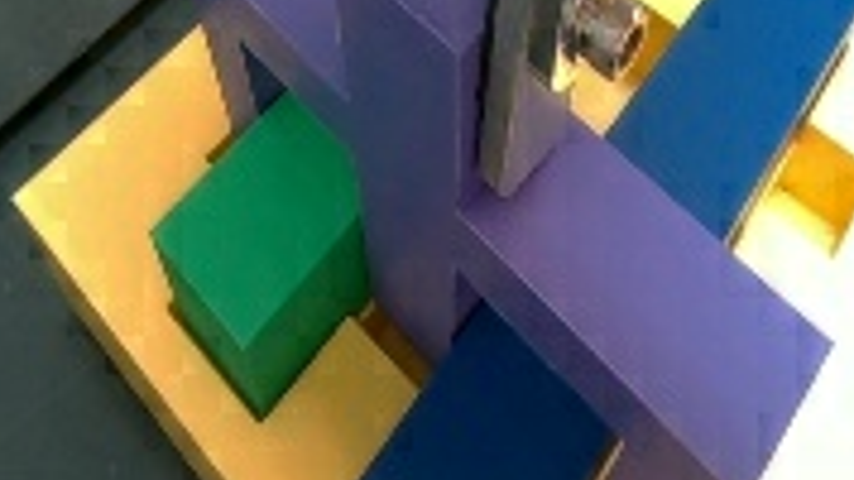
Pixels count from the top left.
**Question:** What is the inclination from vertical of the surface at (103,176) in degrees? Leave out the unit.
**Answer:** 89

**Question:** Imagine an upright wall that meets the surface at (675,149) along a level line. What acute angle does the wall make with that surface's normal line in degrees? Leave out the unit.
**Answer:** 0

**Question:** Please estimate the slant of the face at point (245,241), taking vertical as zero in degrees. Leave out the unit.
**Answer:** 89

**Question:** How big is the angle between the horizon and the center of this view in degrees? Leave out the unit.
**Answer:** 56

